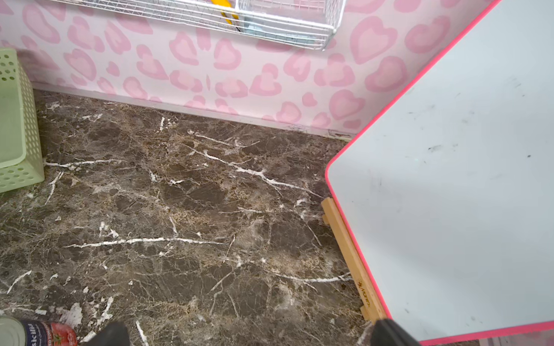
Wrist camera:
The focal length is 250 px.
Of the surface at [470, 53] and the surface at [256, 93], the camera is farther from the surface at [256, 93].
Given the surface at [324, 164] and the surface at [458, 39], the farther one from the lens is the surface at [324, 164].
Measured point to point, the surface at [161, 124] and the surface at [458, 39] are 52.5 cm apart.
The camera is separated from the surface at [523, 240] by 27.3 cm.
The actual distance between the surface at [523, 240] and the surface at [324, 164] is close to 32.5 cm.
